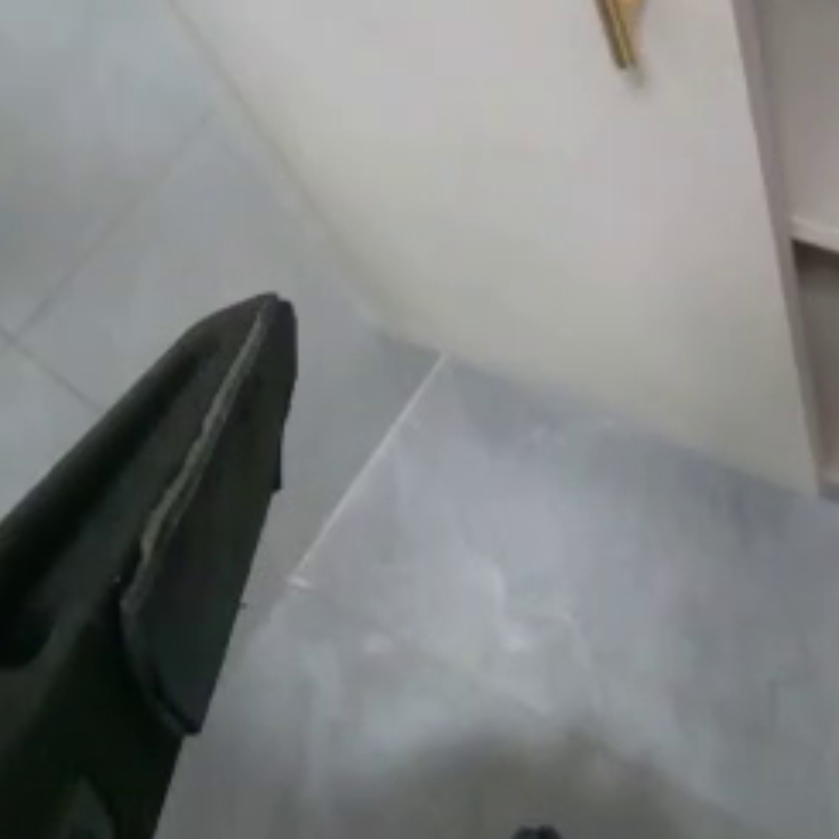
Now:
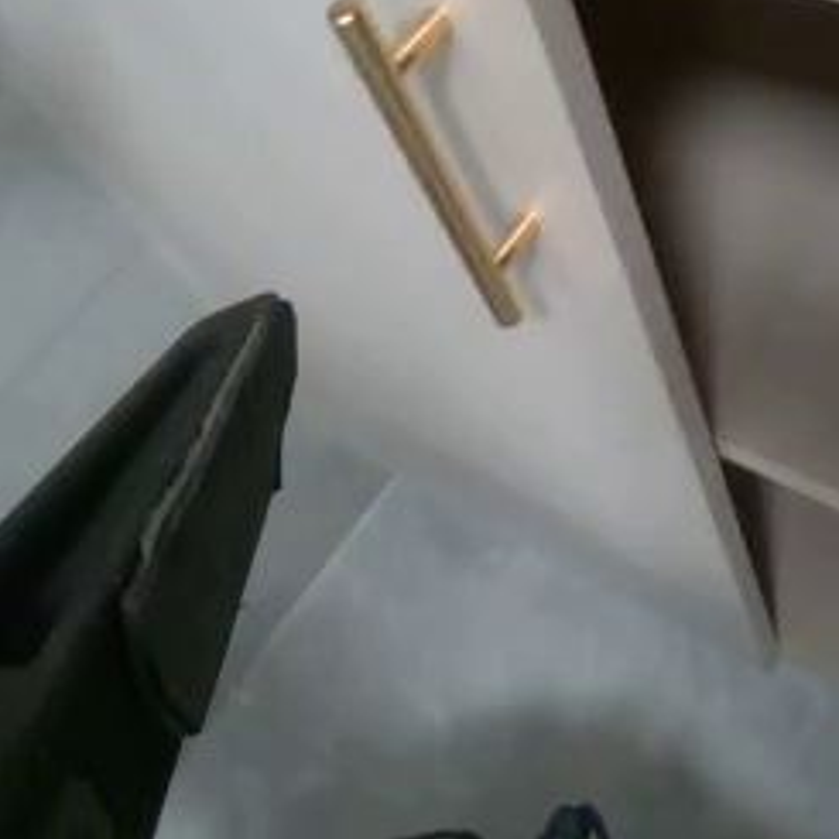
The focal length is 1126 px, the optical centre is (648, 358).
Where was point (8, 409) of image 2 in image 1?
[96, 266]
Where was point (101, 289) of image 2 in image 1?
[176, 153]
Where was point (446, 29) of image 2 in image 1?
out of view
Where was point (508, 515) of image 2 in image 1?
[562, 371]
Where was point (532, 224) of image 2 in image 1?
out of view
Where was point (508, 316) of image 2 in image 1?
[627, 61]
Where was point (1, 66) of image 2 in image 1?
out of view
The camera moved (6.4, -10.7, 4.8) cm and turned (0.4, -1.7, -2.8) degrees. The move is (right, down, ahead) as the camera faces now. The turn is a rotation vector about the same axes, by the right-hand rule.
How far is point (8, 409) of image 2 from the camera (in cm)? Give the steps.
In image 1: (96, 266)
Lens distortion: small
Without the rotation = (96, 266) rotated by (-0.4, 1.7, 2.8) degrees = (142, 249)
Shift in y = 249 - 409 = -160 px
Pixels from centre = 249 - 358 = -109 px
Depth = (focal length * move down - pixels from centre * move ahead) / shift = (1126 * (-10.7) - (-109) * 4.8) / (-160) = (-12048.2 - (-523.2)) / (-160) = -11525 / (-160) = 72.0 cm
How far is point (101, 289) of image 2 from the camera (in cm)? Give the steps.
In image 1: (176, 153)
Lens distortion: small
Without the rotation = (176, 153) rotated by (-0.4, 1.7, 2.8) degrees = (226, 142)
Shift in y = 142 - 289 = -147 px
Pixels from centre = 142 - 358 = -216 px
Depth = (focal length * move down - pixels from centre * move ahead) / shift = (1126 * (-10.7) - (-216) * 4.8) / (-147) = (-12048.2 - (-1036.8)) / (-147) = -11011.4 / (-147) = 74.9 cm
